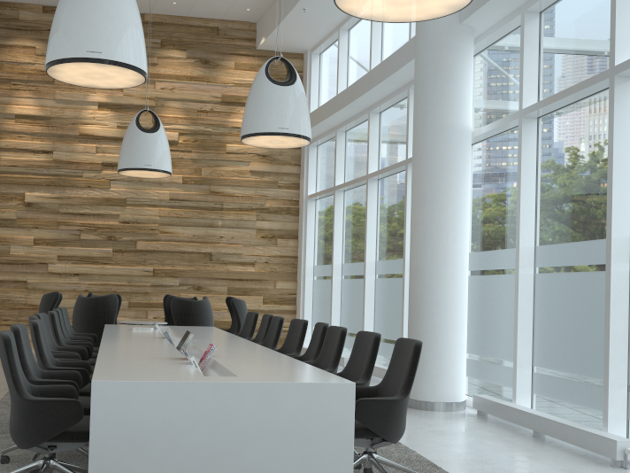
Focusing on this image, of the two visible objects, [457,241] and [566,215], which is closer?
[566,215]

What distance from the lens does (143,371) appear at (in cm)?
473

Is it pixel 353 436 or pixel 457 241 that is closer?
pixel 353 436

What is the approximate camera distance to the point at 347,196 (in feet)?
46.6

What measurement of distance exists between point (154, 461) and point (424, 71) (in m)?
6.06

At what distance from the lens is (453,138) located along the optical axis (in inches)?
348

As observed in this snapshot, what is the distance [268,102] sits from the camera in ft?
30.6

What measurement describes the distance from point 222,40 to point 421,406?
386 inches

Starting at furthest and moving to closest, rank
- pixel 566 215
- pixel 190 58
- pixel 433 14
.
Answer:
1. pixel 190 58
2. pixel 566 215
3. pixel 433 14

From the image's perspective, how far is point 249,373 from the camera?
15.9 ft

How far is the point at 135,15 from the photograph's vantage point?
6.75 meters

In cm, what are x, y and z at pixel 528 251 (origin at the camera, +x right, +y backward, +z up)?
(218, -817, -15)

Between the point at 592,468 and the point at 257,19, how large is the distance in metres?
12.1

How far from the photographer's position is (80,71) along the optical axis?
6.68 metres

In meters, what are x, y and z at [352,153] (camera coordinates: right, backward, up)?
(0.66, -14.06, 1.46)

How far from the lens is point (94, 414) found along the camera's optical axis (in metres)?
4.17

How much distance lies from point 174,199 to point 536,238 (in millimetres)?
8921

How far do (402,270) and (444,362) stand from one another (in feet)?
10.5

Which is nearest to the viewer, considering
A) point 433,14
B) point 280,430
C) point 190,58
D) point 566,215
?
point 280,430

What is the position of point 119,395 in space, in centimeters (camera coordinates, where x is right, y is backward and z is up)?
(-107, -421, -87)

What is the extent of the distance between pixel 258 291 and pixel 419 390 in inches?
293

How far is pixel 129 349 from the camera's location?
6.39 m

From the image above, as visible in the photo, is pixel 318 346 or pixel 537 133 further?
pixel 537 133
